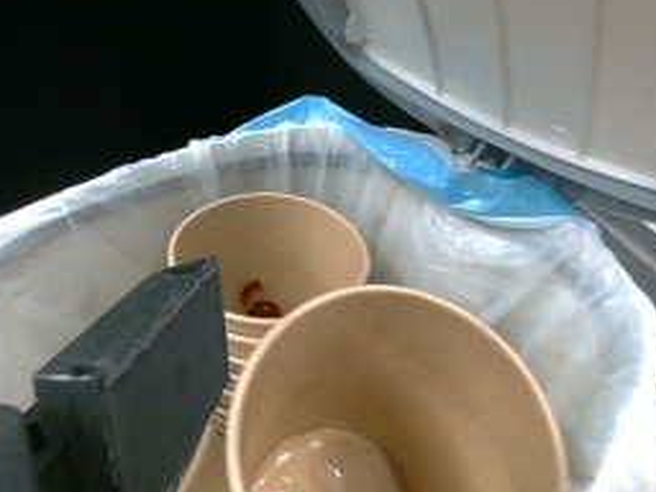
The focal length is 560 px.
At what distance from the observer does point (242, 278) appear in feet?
0.845

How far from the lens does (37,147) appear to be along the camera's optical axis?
2.361ft

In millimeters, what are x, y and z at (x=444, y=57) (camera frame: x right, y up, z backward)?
(44, 71, -206)

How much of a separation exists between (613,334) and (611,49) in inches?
3.51

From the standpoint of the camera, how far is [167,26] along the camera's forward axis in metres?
0.670

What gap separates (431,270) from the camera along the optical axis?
0.241 meters

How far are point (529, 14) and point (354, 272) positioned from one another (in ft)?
0.377

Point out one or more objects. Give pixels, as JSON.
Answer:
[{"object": "brown paper cup", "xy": [401, 436]}]

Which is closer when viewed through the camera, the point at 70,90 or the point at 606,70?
the point at 606,70

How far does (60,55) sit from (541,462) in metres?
0.689

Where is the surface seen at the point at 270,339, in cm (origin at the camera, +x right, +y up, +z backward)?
(-1.2, -2.0, -11.9)

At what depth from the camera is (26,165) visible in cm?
73.1

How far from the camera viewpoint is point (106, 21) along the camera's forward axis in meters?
0.649

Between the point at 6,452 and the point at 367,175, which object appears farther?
the point at 367,175

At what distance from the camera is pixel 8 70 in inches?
25.76

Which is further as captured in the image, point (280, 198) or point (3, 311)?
point (280, 198)

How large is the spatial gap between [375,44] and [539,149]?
0.272 feet

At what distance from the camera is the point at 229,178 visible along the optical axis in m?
0.240
